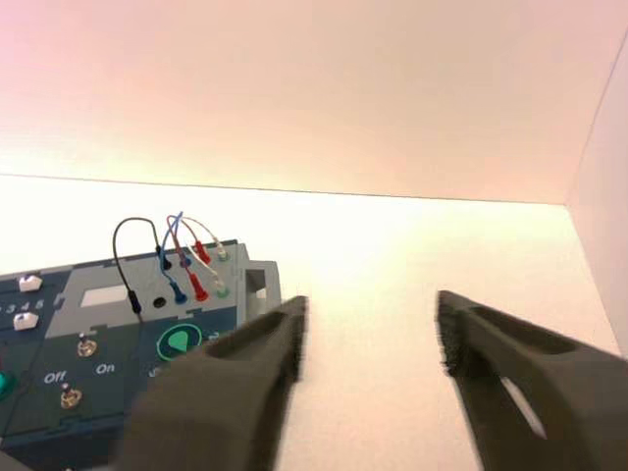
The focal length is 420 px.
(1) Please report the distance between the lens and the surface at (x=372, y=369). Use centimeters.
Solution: About 48.0 cm from the camera.
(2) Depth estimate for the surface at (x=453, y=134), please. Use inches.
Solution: Roughly 24.6 in from the viewpoint.
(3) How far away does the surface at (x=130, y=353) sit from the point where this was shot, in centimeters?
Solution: Maybe 42.9 cm.
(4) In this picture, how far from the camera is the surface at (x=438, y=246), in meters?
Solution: Around 0.616 m.
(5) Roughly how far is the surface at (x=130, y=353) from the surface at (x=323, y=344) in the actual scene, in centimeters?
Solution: The distance is about 21.1 cm.
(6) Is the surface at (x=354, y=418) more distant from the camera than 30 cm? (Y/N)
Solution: Y.
